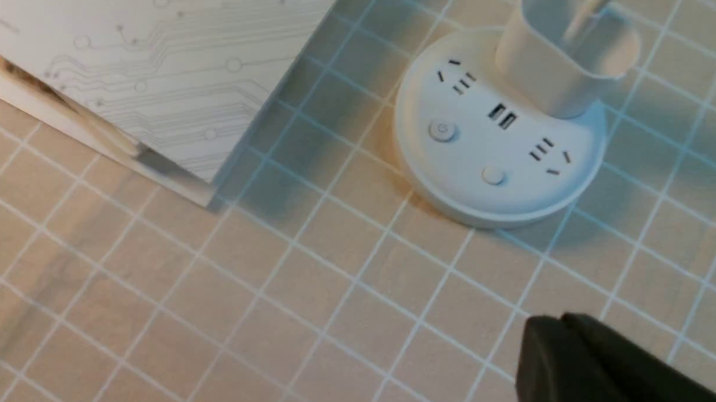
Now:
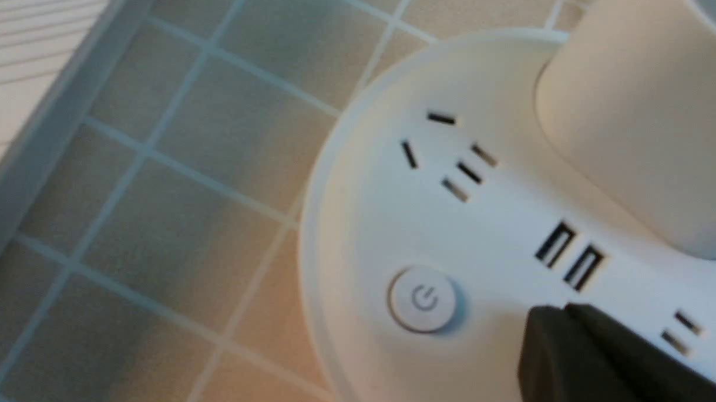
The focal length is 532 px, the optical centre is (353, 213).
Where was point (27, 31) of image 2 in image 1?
[302, 15]
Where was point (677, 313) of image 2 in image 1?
[544, 138]
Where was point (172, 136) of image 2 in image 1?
[339, 63]
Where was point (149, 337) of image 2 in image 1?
[327, 144]
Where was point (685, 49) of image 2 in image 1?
[530, 33]
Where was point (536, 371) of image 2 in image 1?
on the gripper
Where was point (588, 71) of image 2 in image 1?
[508, 41]
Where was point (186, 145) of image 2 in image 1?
[344, 67]
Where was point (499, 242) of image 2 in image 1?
[473, 109]
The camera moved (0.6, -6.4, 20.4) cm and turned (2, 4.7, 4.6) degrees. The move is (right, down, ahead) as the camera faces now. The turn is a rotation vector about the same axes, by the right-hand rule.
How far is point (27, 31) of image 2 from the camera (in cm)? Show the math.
Same point in image 1: (302, 15)
Lens distortion: small
Corrected for the turn = (302, 15) rotated by (-2, -4.7, -4.6) degrees = (243, 40)
Disparity in x = 243 - 27 = 216 px
Pixels from centre = 243 - 353 = -110 px
Depth = (focal length · move right - pixels from centre · move ahead) / disparity = (532 · 0.6 - (-110) · 20.4) / 216 = (319.2 - (-2244)) / 216 = 2563.2 / 216 = 11.9 cm
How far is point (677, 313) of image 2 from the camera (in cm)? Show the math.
Same point in image 1: (544, 138)
Lens distortion: small
Corrected for the turn = (544, 138) rotated by (-2, -4.7, -4.6) degrees = (490, 146)
Disparity in x = 490 - 677 = -187 px
Pixels from centre = 490 - 353 = 137 px
Depth = (focal length · move right - pixels from centre · move ahead) / disparity = (532 · 0.6 - 137 · 20.4) / (-187) = (319.2 - 2794.8) / (-187) = -2475.6 / (-187) = 13.2 cm
